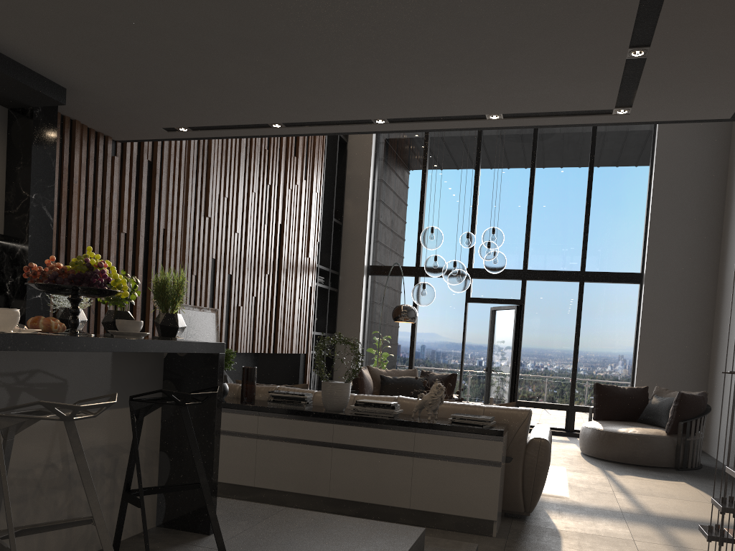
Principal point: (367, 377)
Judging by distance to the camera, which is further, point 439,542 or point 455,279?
point 455,279

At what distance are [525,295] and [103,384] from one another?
8.13 meters

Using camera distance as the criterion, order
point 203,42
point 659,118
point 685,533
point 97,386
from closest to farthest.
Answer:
point 97,386 < point 203,42 < point 659,118 < point 685,533

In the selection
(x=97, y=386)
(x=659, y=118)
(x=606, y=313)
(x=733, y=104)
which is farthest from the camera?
(x=606, y=313)

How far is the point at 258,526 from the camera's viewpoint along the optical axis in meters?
3.15

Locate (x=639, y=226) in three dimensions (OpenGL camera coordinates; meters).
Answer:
(4.06, 2.26, -9.40)

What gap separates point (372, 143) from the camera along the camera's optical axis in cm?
1028

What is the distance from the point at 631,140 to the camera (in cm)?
939

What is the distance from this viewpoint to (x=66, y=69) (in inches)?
141

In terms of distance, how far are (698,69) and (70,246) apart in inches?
160

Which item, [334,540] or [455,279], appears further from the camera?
[455,279]

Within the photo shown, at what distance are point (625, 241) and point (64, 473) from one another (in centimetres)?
898

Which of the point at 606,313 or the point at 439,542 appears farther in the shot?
the point at 606,313

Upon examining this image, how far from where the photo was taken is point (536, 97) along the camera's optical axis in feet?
11.7

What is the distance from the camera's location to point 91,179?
4671 millimetres

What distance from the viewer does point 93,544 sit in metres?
2.63

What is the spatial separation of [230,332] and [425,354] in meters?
4.34

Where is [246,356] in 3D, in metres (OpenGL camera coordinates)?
(-1.58, 0.28, -8.20)

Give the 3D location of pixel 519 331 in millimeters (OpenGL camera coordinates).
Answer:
(2403, 727, -9946)

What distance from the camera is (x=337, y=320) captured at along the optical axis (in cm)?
1053

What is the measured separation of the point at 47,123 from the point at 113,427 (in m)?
2.53

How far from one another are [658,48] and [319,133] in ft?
7.41

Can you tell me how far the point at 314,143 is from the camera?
28.3ft
